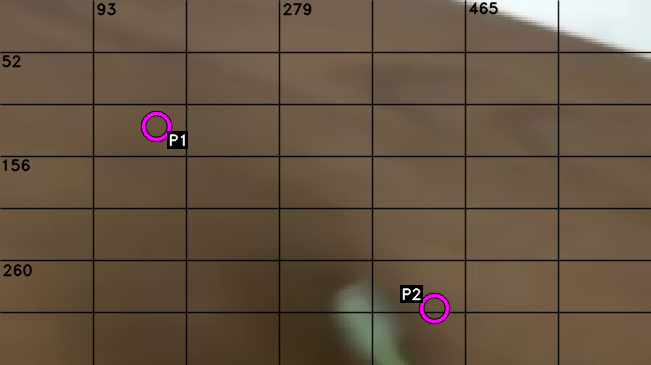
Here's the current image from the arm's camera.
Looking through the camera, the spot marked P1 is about 45.1 cm away.
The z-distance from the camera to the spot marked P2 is 40.3 cm.
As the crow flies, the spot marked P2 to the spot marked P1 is 17.5 cm.
